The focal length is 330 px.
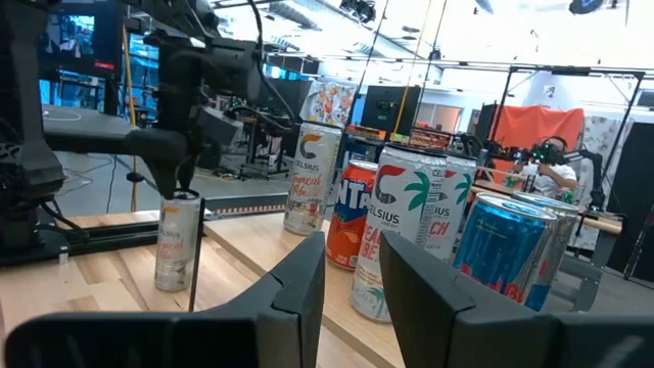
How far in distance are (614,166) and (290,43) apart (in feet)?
15.172

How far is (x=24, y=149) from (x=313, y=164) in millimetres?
417

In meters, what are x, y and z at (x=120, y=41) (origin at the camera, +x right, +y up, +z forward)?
(-0.576, 0.408, 0.926)

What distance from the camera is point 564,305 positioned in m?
2.403

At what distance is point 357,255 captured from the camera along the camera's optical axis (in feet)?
1.235

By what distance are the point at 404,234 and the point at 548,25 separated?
205.62 inches

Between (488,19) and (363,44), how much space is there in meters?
1.806

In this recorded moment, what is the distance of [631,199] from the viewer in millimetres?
3369

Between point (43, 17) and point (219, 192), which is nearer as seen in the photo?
point (43, 17)

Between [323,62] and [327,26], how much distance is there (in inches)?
21.99

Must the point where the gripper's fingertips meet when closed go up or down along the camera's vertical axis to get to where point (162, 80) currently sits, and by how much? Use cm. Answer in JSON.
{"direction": "up", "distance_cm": 15.7}

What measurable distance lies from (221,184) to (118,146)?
10.810ft

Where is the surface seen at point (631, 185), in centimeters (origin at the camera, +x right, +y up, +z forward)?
(314.8, 0.4, 336.2)

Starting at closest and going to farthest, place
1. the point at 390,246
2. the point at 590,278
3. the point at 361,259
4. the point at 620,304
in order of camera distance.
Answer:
the point at 390,246 → the point at 361,259 → the point at 590,278 → the point at 620,304

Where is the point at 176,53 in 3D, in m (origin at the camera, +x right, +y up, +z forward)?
(-0.190, 0.170, 0.423)

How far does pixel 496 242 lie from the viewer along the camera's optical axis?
0.220 meters

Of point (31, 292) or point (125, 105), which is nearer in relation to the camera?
point (31, 292)

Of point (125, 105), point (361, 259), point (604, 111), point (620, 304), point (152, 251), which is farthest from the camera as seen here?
point (604, 111)

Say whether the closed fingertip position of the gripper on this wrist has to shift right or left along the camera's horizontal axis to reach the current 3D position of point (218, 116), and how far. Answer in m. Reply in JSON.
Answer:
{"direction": "left", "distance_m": 0.159}

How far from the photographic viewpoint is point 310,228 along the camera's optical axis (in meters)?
0.465

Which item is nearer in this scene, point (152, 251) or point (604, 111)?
point (152, 251)

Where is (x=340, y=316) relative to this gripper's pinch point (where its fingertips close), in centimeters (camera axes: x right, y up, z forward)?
(0.4, -9.9, 18.9)

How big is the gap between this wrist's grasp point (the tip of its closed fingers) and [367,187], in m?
0.249

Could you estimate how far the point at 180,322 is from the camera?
0.035m

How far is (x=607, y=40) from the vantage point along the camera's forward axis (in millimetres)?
3735

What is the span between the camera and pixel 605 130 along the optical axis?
3.469 metres

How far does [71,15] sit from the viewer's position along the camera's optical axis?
3.066 feet
